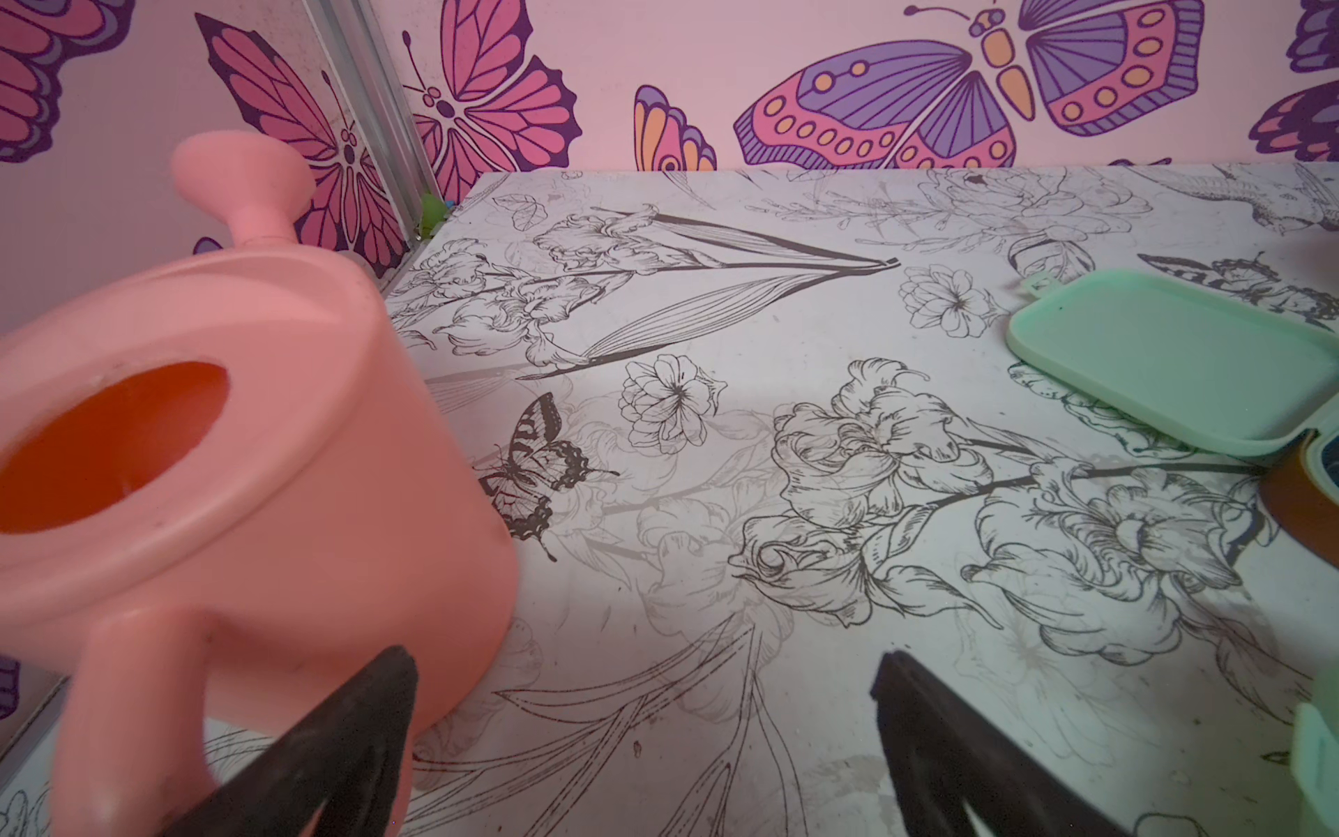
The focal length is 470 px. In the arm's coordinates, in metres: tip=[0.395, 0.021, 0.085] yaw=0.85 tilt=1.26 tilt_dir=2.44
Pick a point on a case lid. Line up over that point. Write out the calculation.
Case lid: pixel (1173, 363)
Where the gripper would land: (661, 759)
Gap right in the picture: about 0.257 m
Gap up in the picture: about 0.144 m
Picture right, in the arm's axes = (cos(yaw), sin(yaw)) = (cos(0.85), sin(0.85)) = (0.660, 0.751)
Picture up, in the arm's axes = (-sin(yaw), cos(yaw)) = (-0.751, 0.660)
Move = gap right * picture right + gap up * picture up = 0.257 * (0.660, 0.751) + 0.144 * (-0.751, 0.660) = (0.061, 0.288) m
Goal = tip + move = (0.395, 0.021) + (0.061, 0.288) = (0.456, 0.309) m
Distance to move = sqrt(0.061^2 + 0.288^2) = 0.294 m
Already lined up (within 0.02 m)? 0.294 >= 0.02, so no
